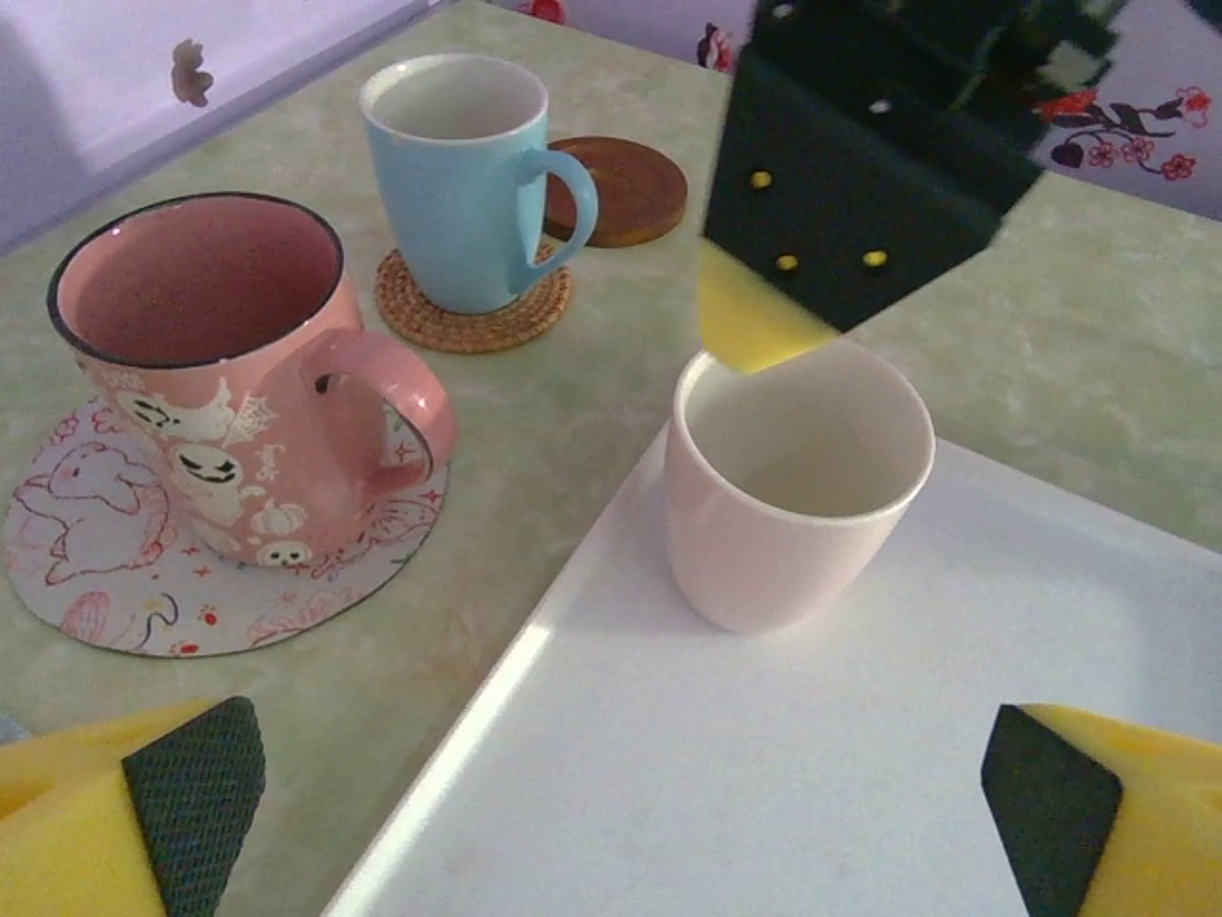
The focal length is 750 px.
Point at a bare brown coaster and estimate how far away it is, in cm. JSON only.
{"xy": [611, 191], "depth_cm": 47.3}
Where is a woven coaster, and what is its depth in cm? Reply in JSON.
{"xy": [472, 333], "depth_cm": 39.2}
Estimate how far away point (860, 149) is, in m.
0.139
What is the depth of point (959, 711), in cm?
28.3
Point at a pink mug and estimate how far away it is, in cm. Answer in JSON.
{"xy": [239, 383], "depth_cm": 22.0}
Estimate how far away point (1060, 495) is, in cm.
34.0
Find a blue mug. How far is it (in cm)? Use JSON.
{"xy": [468, 201], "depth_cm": 33.3}
